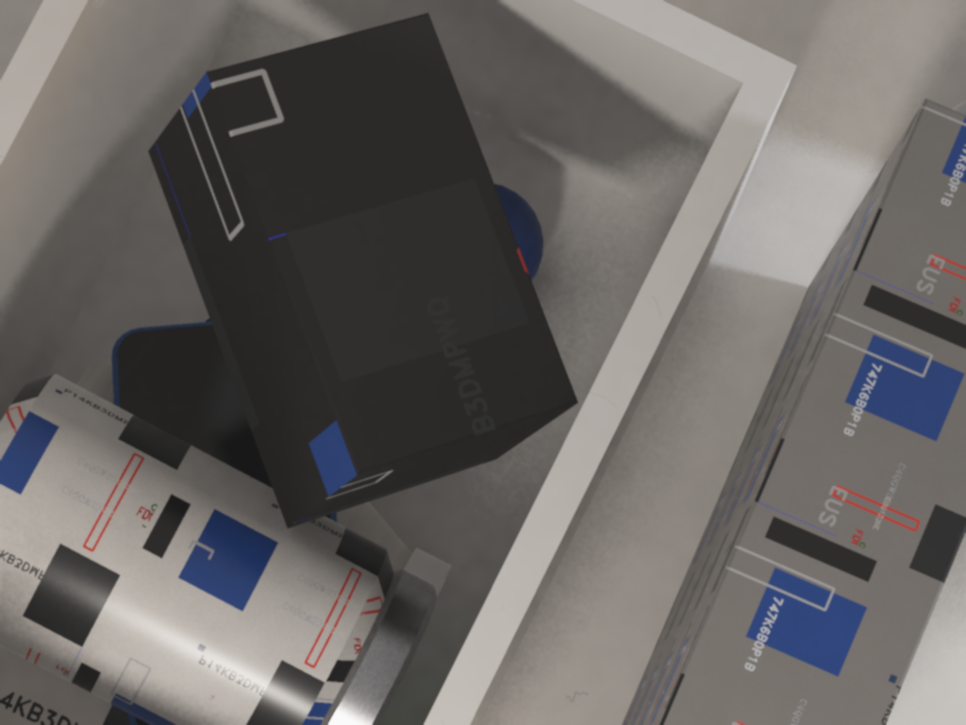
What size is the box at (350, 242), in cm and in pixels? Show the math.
Real size ~ 13.6 cm
Endpoints: (280, 52), (437, 477)
Size in pixels = sqrt((437 - 280)**2 + (477 - 52)**2) = 453 px
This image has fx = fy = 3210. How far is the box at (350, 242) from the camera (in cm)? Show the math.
Distance = focal length * real size / size in pixels = 3210 * 13.6 / 453 = 96.4 cm
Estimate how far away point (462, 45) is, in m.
1.03
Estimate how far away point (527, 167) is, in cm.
112.8
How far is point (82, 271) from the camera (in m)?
1.09
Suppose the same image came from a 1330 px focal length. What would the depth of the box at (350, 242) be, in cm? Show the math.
Distance = focal length * real size / size in pixels = 1330 * 13.6 / 453 = 39.9 cm
